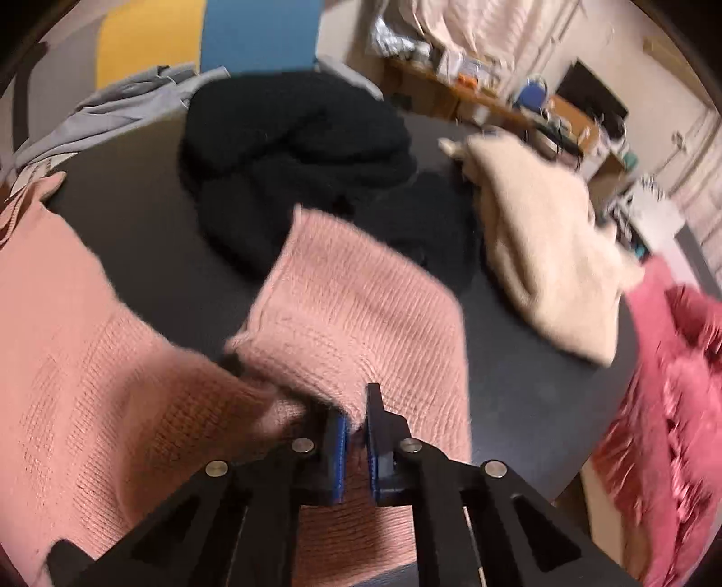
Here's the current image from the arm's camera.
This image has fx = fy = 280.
Q: In this image, is point (235, 133) over 320 millimetres away from the camera? Answer yes or no.
A: No.
Q: Which of these two is further from the camera: point (309, 390), point (262, 169)?
A: point (262, 169)
Q: What distance separates point (390, 237) from the camera (millimetres)? Leave out the unit.
A: 191
